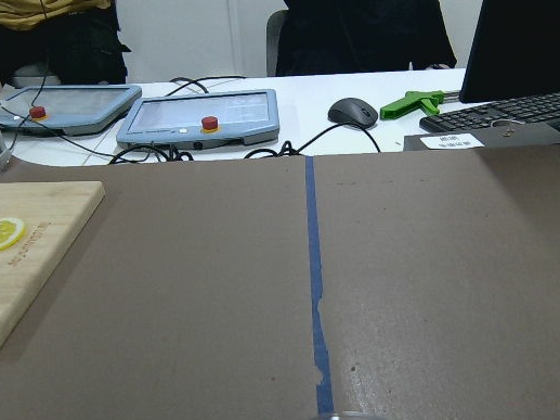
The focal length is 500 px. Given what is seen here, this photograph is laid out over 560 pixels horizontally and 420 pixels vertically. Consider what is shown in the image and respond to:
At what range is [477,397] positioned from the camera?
1.023 ft

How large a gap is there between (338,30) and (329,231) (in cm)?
104.4

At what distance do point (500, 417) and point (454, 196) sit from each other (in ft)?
0.890

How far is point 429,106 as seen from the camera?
0.991 metres

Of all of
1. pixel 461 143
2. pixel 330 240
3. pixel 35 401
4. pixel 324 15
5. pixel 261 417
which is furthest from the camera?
pixel 324 15

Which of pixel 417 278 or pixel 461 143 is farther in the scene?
pixel 461 143

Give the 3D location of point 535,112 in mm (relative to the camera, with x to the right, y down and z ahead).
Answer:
(478, -182, 922)

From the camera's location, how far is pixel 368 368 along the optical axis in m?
0.338

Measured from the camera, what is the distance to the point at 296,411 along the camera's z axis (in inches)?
12.30

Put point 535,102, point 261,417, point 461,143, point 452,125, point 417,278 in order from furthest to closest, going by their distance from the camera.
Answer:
point 535,102 > point 452,125 > point 461,143 > point 417,278 > point 261,417

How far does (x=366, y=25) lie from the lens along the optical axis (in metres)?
1.377

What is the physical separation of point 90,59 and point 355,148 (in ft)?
2.861

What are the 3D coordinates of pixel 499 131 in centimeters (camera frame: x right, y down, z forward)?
(33.3, -11.8, 74.8)

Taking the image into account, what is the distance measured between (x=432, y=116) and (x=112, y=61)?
920mm

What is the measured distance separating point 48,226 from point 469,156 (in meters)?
0.472

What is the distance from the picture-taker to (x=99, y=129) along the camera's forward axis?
3.268 feet

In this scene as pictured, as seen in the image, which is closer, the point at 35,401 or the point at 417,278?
the point at 35,401

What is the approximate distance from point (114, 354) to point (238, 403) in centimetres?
10.5

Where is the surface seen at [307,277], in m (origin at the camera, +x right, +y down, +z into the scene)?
(0.023, 0.058, 0.427)

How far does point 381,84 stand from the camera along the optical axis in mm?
1177

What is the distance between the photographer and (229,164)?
62.0cm

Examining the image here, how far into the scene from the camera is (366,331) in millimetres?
367

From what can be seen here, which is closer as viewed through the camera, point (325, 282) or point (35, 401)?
point (35, 401)
